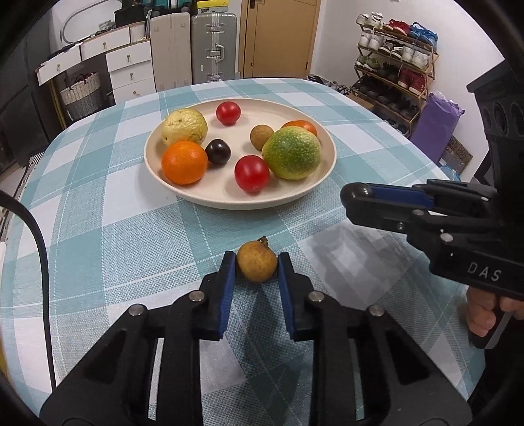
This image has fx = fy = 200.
How wide does the hand have to open to take the small brown longan at (256, 265)? Use centimeters. Tell me briefly. -> That'd be about 2.6cm.
The small brown longan at (256, 265) — depth? Use centimeters. Tell me briefly. -> The small brown longan at (256, 265) sits about 12.9cm away.
Depth of the shoe rack at (392, 65) from the viewer? Use centimeters. Tell me briefly. -> 120.1cm or so.
